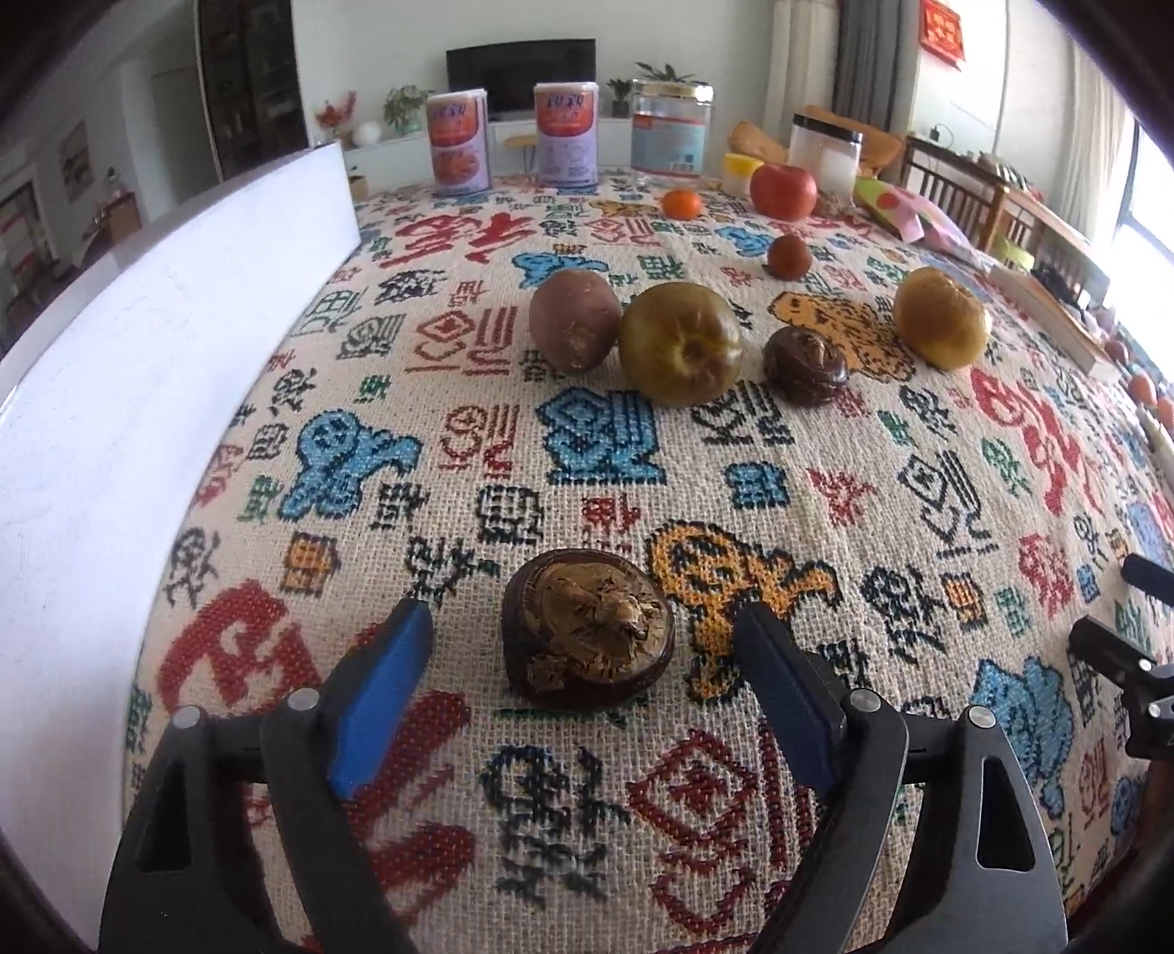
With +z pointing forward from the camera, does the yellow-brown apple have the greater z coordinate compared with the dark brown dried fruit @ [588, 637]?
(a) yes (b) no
a
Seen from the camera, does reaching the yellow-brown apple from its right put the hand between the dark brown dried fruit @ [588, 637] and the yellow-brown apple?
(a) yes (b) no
b
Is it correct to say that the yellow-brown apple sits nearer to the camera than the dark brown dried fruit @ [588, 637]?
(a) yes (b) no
b
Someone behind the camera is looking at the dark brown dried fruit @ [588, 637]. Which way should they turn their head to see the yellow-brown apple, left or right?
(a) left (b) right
b
